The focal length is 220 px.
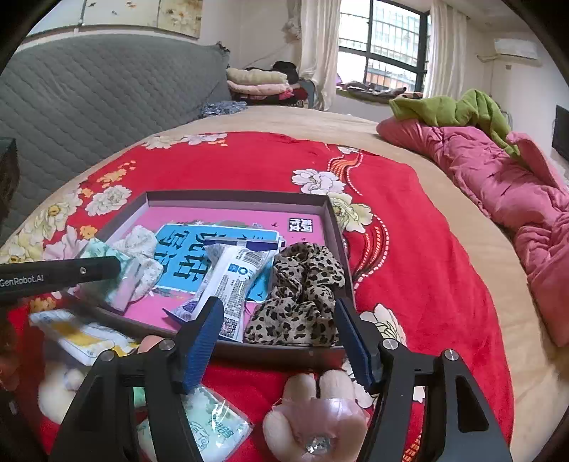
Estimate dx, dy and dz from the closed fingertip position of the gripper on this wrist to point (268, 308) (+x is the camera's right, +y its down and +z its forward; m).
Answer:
(-0.011, 0.014, 0.035)

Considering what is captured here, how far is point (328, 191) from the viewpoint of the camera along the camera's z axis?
382 mm

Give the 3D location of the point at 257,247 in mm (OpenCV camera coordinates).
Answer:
(-23, 3, 218)

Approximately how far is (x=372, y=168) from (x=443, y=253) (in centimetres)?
29.6

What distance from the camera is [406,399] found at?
0.05m

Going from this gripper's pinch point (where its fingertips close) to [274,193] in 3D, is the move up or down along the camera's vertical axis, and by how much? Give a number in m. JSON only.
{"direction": "up", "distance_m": 0.109}

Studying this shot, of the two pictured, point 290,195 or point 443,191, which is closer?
point 290,195

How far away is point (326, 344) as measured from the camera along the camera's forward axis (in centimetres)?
12.6

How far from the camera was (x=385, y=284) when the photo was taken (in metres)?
0.22

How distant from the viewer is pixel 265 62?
193.1 cm

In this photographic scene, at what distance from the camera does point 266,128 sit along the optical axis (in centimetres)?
78.7

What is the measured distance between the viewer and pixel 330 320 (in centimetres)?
12.9

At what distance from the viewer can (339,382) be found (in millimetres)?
120

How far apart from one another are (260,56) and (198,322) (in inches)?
111.05

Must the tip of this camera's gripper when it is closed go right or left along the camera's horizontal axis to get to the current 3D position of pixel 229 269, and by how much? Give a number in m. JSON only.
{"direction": "left", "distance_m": 0.044}

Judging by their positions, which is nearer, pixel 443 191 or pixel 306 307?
pixel 306 307

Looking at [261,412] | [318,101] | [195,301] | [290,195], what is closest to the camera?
[261,412]

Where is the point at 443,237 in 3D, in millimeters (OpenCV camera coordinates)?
(264, -11, 286)

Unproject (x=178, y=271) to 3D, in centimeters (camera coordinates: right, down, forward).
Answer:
(-11.0, 3.0, 21.8)

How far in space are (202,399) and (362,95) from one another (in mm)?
3034

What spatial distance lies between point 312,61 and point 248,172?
2.46m

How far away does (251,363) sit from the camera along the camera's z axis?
14.5cm

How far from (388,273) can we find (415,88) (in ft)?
12.52

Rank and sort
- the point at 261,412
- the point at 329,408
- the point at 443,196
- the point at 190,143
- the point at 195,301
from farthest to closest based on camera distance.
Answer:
1. the point at 190,143
2. the point at 443,196
3. the point at 195,301
4. the point at 261,412
5. the point at 329,408

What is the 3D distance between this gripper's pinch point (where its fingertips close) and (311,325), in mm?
26

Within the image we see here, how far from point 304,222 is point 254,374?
210mm
